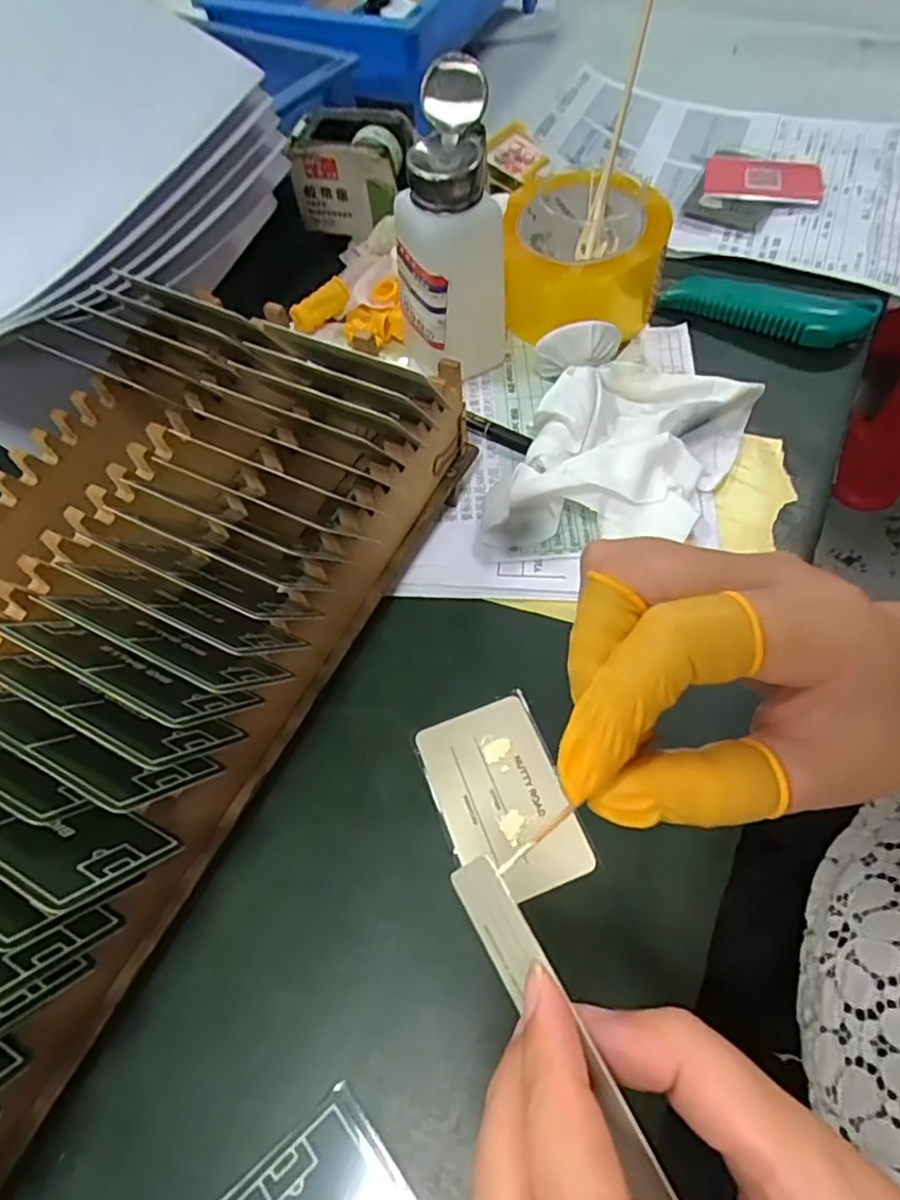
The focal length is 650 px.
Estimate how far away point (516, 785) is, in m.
0.290
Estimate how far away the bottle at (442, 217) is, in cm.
36.9
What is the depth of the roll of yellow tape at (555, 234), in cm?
42.7
